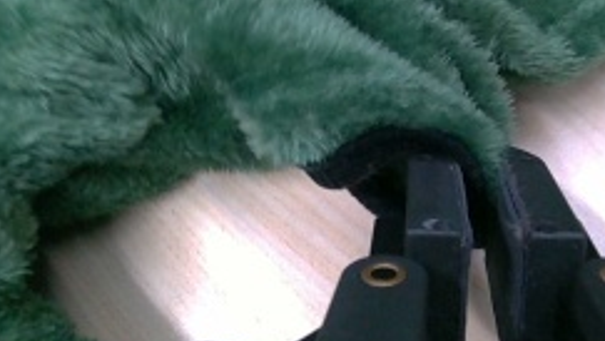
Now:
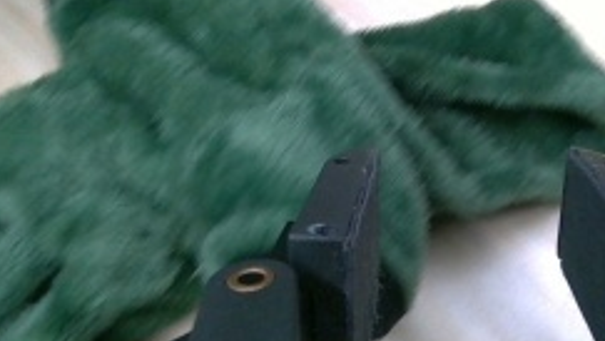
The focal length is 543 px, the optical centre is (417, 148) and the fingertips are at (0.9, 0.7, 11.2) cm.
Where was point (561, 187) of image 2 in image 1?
out of view
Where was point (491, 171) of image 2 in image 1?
[580, 16]
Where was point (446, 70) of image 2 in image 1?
out of view
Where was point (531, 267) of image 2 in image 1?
out of view
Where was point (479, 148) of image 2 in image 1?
out of view
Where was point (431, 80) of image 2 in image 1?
out of view
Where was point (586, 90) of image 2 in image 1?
out of view
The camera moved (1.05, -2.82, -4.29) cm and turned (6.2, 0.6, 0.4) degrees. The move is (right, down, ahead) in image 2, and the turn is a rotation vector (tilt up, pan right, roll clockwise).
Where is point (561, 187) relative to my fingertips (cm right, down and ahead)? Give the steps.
Match in image 1: out of view, so can't triangulate
Estimated depth ≈ 18.1 cm
Right of the camera = (x - centre x) × depth / focal length = (561 - 417) × 18.1 / 543 = 4.8 cm
Down from the camera = (y - centre y) × depth / focal length = (187 - 148) × 18.1 / 543 = 1.3 cm
From the fingertips = (right, down, depth) - fingertips = (4.8, 1.3, 18.1) - (0.9, 0.7, 11.2) = (3.9, 0.6, 6.9) cm
Is that point where the fingertips would close? no
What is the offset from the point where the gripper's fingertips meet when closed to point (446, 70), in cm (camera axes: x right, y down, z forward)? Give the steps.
Match in image 1: out of view, so can't triangulate
Estimated depth ≈ 17.5 cm
Right of the camera = (x - centre x) × depth / focal length = (446 - 417) × 17.5 / 543 = 0.9 cm
Down from the camera = (y - centre y) × depth / focal length = (70 - 148) × 17.5 / 543 = -2.5 cm
From the fingertips = (right, down, depth) - fingertips = (0.9, -2.5, 17.5) - (0.9, 0.7, 11.2) = (0.0, -3.2, 6.3) cm
Is that point where the fingertips would close? no
